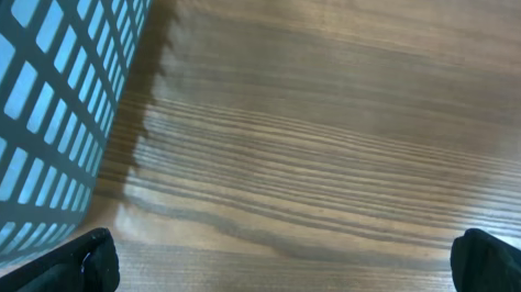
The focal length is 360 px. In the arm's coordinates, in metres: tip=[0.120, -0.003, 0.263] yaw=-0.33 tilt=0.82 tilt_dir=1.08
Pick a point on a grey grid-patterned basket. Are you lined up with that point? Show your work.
Grey grid-patterned basket: pixel (39, 59)
Spot straight below the gripper: (240, 251)
Offset right in the picture ~ -0.119 m
Offset up in the picture ~ 0.091 m
Picture right, in the arm's axes = (cos(yaw), sin(yaw)) = (cos(-0.33), sin(-0.33)) = (0.946, -0.324)
Picture up, in the arm's axes = (-sin(yaw), cos(yaw)) = (0.324, 0.946)
Move = offset right * picture right + offset up * picture up = -0.119 * (0.946, -0.324) + 0.091 * (0.324, 0.946) = (-0.083, 0.125) m
Target = tip + move = (0.120, -0.003) + (-0.083, 0.125) = (0.037, 0.122) m
Length of the move = sqrt((-0.083)**2 + 0.125**2) = 0.150 m
Lined up (within 0.02 m)? 0.150 >= 0.02, so no
